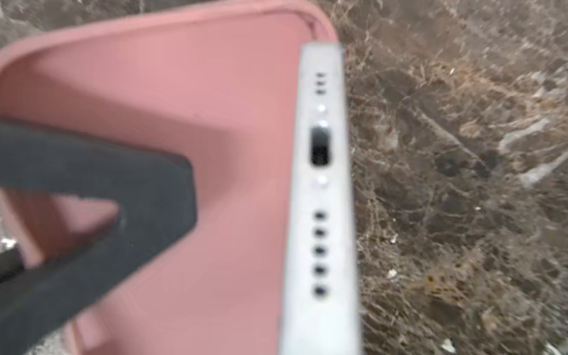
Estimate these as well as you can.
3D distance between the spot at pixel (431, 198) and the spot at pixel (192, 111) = 134mm
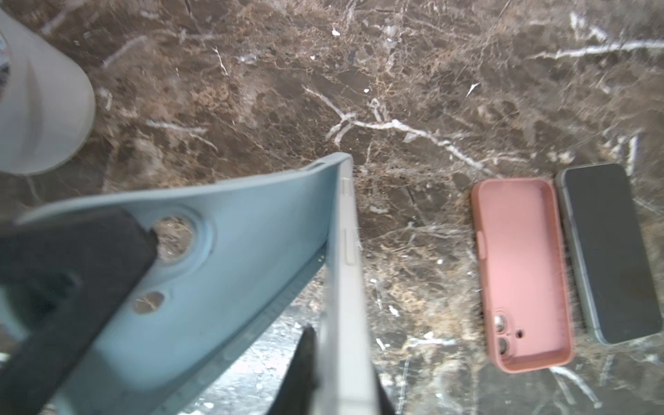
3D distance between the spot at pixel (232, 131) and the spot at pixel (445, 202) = 193mm
